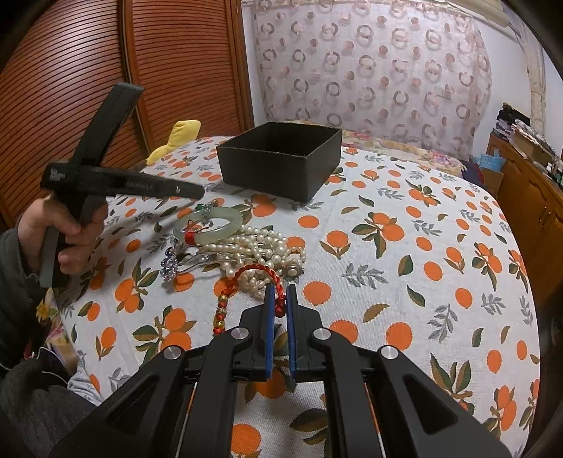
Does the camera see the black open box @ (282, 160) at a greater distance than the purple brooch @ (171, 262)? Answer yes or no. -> Yes
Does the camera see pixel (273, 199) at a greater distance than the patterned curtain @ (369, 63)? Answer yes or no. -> No
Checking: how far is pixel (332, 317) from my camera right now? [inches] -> 5.7 inches
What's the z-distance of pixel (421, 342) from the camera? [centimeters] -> 11.8 centimeters
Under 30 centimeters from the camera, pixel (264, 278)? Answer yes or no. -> Yes
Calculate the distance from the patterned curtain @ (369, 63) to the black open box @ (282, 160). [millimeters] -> 2012 millimeters
